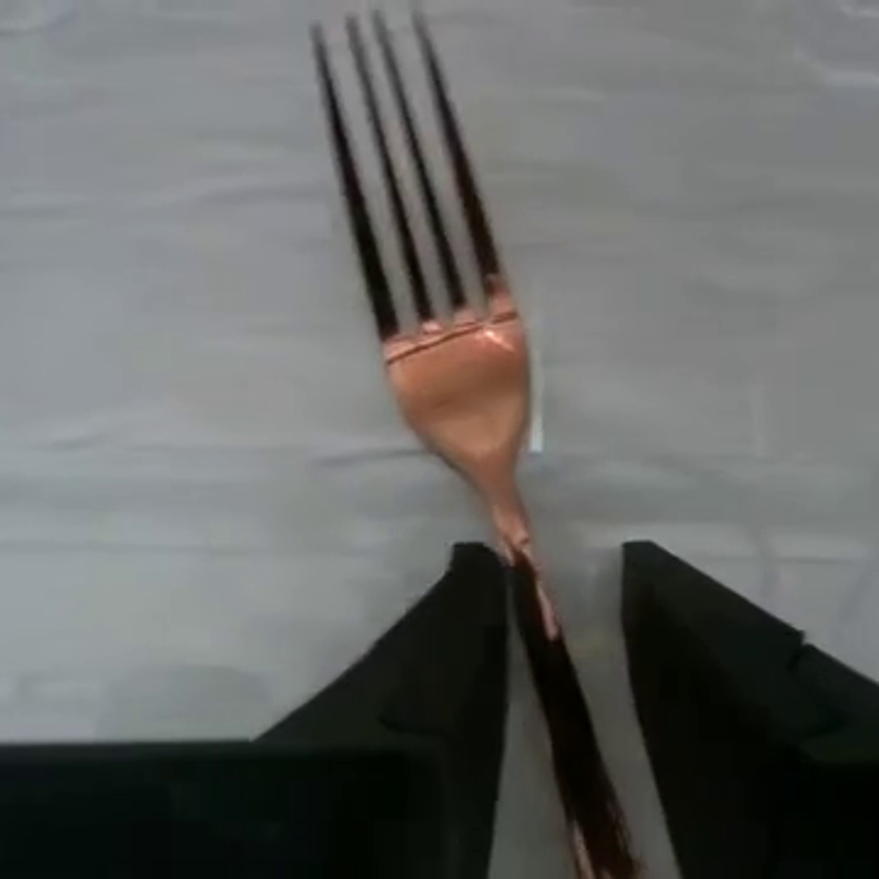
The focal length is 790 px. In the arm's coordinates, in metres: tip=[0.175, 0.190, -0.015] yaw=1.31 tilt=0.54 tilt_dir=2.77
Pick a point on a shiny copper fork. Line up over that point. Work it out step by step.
Shiny copper fork: at (452, 355)
Where the gripper would land: (563, 585)
Gap right in the picture ≈ -0.016 m
Gap up in the picture ≈ 0.032 m
Picture right, in the arm's axes = (cos(yaw), sin(yaw)) = (cos(1.31), sin(1.31)) = (0.258, 0.966)
Picture up, in the arm's axes = (-sin(yaw), cos(yaw)) = (-0.966, 0.258)
Move = gap right * picture right + gap up * picture up = -0.016 * (0.258, 0.966) + 0.032 * (-0.966, 0.258) = (-0.035, -0.007) m
New position = tip + move = (0.175, 0.190) + (-0.035, -0.007) = (0.140, 0.183) m
Distance to move = sqrt((-0.035)^2 + (-0.007)^2) = 0.036 m
Lined up before moving (within 0.02 m)? 0.036 >= 0.02, so no
